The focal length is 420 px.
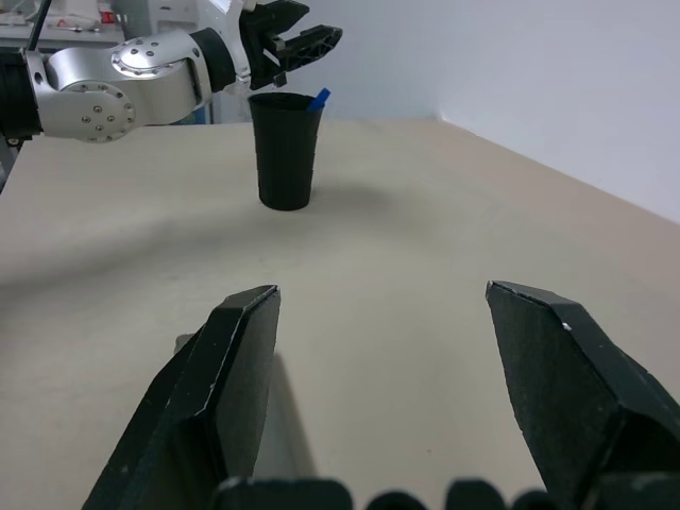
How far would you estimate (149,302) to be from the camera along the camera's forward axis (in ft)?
1.02

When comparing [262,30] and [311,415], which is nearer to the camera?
[311,415]

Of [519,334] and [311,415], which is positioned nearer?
[519,334]

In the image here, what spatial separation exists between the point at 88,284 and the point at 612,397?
0.35 m

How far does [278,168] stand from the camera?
0.43 metres

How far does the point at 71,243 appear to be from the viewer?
367 mm

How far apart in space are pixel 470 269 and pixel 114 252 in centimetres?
31.7

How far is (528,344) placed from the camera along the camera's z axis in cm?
8.2

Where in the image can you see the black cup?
(288,149)

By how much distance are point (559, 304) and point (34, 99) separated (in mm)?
331

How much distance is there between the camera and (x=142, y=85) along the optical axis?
0.985 ft

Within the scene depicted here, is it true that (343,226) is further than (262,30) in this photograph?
Yes

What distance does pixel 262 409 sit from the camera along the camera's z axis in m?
0.09

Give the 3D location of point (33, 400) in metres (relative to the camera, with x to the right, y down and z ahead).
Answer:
(-0.170, 0.082, 0.233)

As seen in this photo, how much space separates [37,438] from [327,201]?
344mm

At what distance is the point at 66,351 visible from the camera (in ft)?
0.87

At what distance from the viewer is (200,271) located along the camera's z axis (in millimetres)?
347

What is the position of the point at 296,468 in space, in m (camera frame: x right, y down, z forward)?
(-0.019, 0.108, 0.211)
